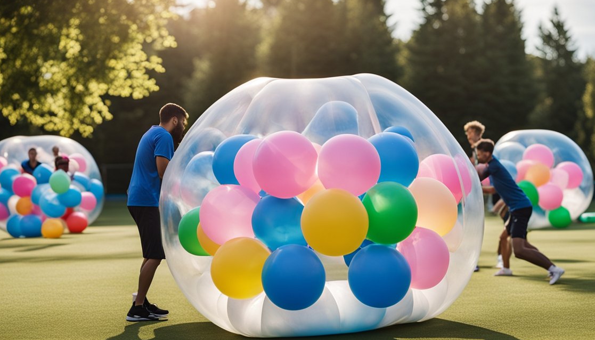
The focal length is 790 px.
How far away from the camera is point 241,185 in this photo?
6308 mm

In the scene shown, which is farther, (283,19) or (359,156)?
(283,19)

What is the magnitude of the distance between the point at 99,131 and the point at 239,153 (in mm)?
42252

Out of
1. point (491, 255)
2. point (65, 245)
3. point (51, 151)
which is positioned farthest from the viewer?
point (51, 151)

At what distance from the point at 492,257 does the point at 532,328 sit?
6.18 meters

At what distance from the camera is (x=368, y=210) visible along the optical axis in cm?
580

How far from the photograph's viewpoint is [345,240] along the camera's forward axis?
5625 millimetres

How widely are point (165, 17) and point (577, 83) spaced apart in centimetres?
3793

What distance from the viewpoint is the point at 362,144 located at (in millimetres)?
5809

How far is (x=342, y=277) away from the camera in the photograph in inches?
256

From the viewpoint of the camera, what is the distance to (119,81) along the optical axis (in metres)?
21.8

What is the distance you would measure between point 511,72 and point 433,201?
43.6 metres

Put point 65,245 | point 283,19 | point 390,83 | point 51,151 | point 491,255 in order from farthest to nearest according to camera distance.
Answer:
1. point 283,19
2. point 51,151
3. point 65,245
4. point 491,255
5. point 390,83

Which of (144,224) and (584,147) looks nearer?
(144,224)

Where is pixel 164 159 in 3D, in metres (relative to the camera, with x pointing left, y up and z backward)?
(1.20, 0.09, -7.19)

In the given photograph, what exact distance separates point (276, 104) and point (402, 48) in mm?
44048

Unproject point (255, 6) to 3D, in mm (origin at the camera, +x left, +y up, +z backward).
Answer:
(2952, 11651, -56372)

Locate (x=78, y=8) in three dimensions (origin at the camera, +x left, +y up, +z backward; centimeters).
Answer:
(494, 363, -1793)

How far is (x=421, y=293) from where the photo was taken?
650 centimetres

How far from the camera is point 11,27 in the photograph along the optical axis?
56.9 feet

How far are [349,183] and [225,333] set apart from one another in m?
1.74

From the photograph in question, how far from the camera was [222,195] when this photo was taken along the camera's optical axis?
616 cm

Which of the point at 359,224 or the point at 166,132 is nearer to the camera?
the point at 359,224
